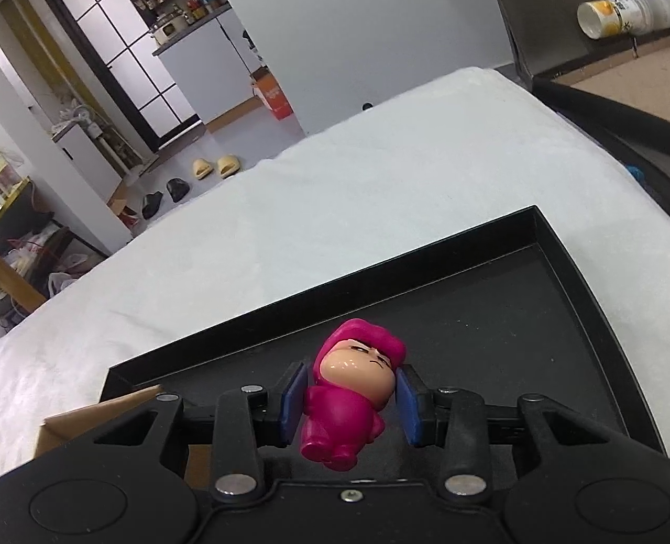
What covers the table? A white cloth or sheet
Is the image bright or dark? Fairly bright, indoor light
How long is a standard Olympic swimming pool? A standard Olympic swimming pool is 50 metres long.
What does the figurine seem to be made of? It seems to be made of plastic or rubber.
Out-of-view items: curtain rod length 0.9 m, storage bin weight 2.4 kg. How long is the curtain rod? The curtain rod is 0.9 m long.
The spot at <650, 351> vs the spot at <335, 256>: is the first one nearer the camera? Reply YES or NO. YES
